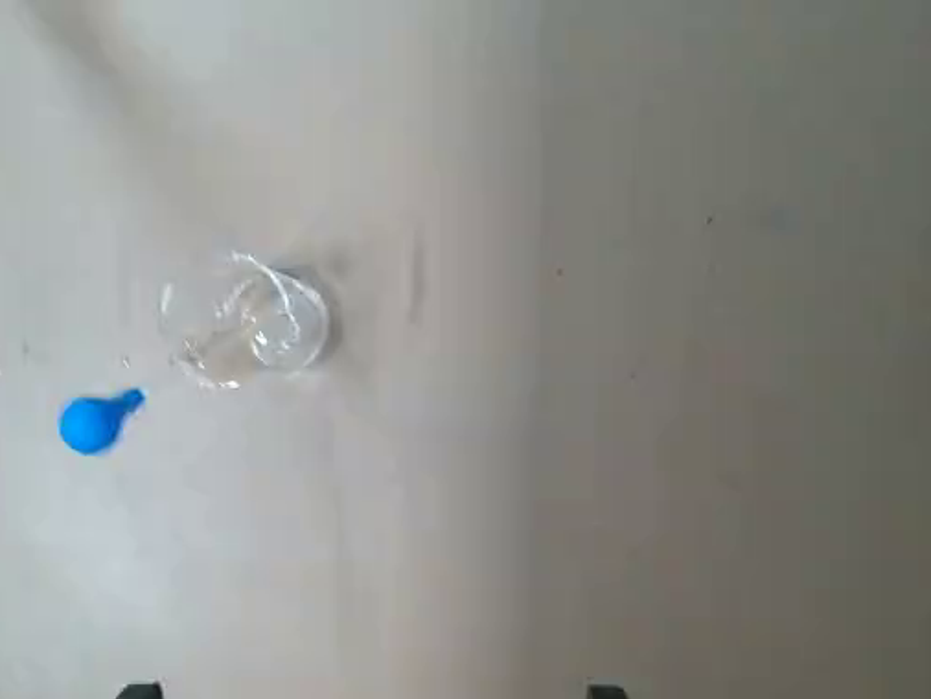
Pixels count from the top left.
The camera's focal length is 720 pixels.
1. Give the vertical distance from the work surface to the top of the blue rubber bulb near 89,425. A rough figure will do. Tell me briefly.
It reaches 8in.
